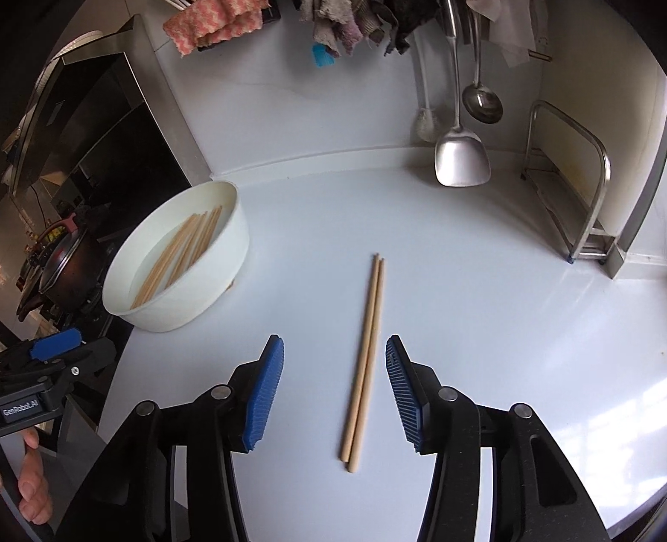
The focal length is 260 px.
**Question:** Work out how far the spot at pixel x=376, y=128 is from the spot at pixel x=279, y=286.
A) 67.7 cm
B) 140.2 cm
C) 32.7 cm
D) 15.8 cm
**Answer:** C

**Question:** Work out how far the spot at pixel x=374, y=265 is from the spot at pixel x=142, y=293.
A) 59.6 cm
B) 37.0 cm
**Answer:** B

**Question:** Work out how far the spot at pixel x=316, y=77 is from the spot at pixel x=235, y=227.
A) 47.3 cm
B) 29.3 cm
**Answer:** B

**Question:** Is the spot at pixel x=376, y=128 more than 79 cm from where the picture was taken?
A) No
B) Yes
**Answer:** A

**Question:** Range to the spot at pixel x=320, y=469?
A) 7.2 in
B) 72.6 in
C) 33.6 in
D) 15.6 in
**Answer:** A

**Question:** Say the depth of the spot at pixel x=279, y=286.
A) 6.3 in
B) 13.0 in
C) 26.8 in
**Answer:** B

